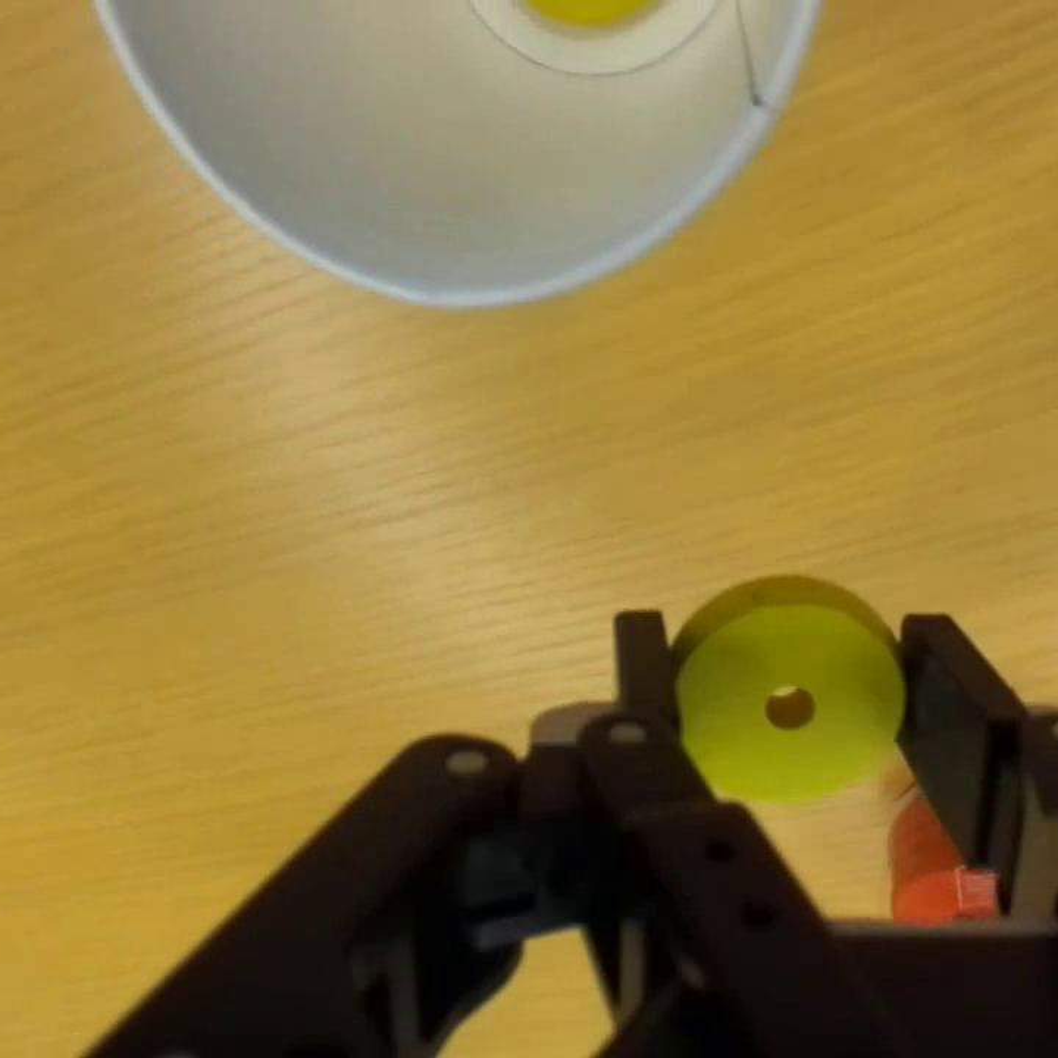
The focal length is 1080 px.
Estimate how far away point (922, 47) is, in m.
0.212
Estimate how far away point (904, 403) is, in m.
0.250
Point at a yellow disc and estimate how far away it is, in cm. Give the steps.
Pixel: (794, 695)
Edges: (775, 577), (804, 797)
Size in the image = √((804 - 775)² + (797 - 577)²) = 222 px
Physical size ≈ 3.4 cm
Distance from the camera = focal length × physical size / size in the image = 1080 × 3.4 / 222 = 16.5 cm
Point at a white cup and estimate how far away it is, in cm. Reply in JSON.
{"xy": [466, 149], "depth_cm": 18.9}
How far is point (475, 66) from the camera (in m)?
0.216
